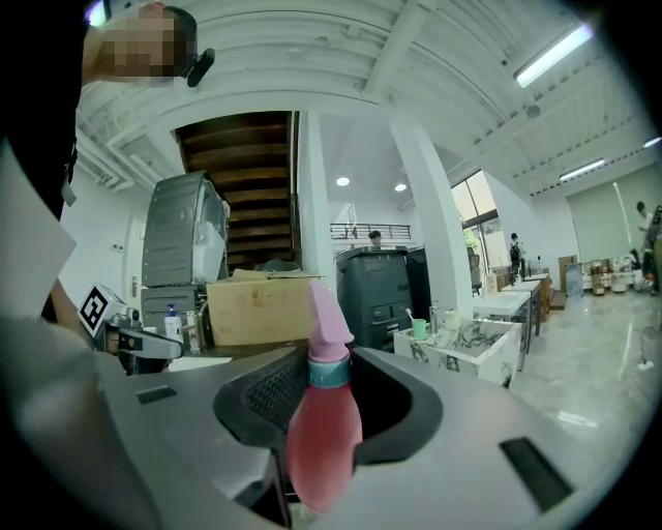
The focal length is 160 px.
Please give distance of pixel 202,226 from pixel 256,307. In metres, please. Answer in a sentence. The distance is about 0.797 m.
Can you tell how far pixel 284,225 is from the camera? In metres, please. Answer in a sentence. I'd estimate 2.255 m.
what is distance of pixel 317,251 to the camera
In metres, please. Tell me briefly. Around 0.938 m.
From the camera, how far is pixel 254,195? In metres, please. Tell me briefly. Estimated at 1.754 m.
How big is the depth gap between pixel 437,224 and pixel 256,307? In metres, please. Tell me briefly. by 0.386 m
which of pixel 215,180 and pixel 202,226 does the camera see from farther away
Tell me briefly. Looks like pixel 215,180.
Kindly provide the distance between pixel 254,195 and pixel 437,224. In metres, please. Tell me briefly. roughly 1.985 m
